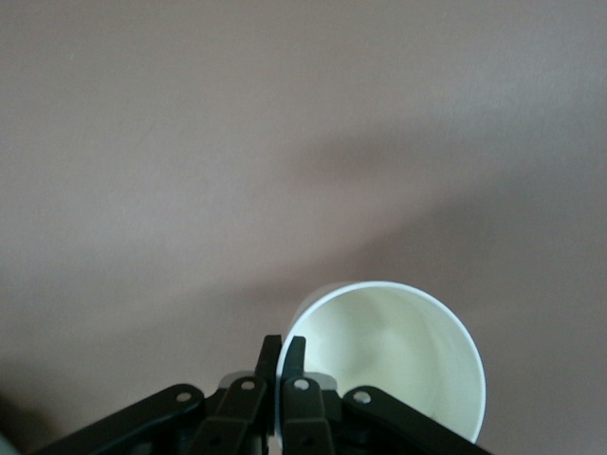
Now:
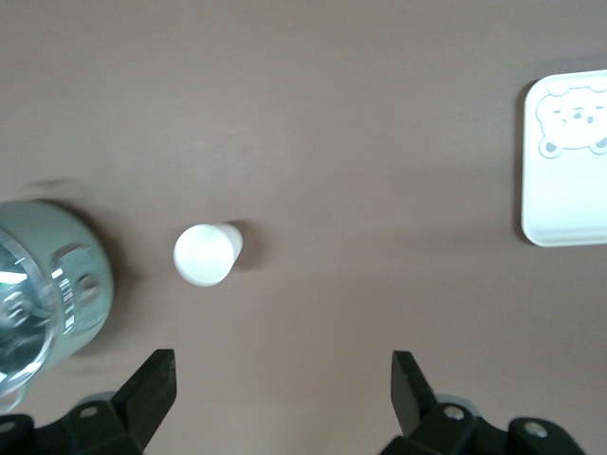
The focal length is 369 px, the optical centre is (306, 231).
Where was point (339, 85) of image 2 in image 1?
[415, 28]
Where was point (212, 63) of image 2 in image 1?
[157, 34]
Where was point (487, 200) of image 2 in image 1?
out of view
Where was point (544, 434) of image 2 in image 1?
on the gripper
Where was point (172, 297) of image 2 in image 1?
out of view
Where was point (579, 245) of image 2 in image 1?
out of view
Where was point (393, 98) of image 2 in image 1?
[523, 30]
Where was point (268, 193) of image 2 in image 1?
[319, 262]
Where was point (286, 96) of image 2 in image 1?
[317, 69]
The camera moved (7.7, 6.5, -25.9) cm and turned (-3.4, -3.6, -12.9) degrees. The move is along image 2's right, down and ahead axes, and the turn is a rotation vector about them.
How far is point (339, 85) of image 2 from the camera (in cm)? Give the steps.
Match in image 1: (415, 28)
Lens distortion: small
Corrected for the turn = (415, 28) rotated by (3.4, 3.6, 12.9) degrees = (493, 27)
Disparity in x = 493 - 339 = 154 px
Pixels from centre = 493 - 306 = 187 px
Depth = (focal length × move right - pixels from centre × move ahead) / disparity = (369 × 7.7 - 187 × (-25.9)) / 154 = (2841.3 - (-4843.3)) / 154 = 7684.6 / 154 = 49.9 cm
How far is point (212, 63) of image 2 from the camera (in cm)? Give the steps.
Match in image 1: (157, 34)
Lens distortion: small
Corrected for the turn = (157, 34) rotated by (3.4, 3.6, 12.9) degrees = (229, -17)
Disparity in y = -17 - 63 = -80 px
Pixels from centre = -17 - 231 = -248 px
Depth = (focal length × move down - pixels from centre × move ahead) / disparity = (369 × 6.5 - (-248) × (-25.9)) / (-80) = (2398.5 - 6423.2) / (-80) = -4024.7 / (-80) = 50.3 cm
